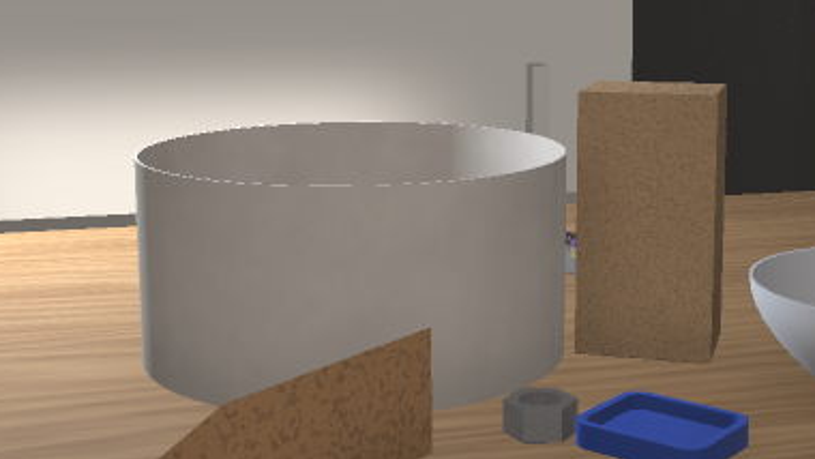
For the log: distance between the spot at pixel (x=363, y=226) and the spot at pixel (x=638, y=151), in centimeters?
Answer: 18
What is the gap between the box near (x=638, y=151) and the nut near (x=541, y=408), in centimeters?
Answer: 11
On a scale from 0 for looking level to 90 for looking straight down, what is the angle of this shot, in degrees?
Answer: 12
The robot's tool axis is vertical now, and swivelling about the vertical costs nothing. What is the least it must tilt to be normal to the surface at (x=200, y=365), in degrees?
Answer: 90
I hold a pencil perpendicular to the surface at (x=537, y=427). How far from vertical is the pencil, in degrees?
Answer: 90
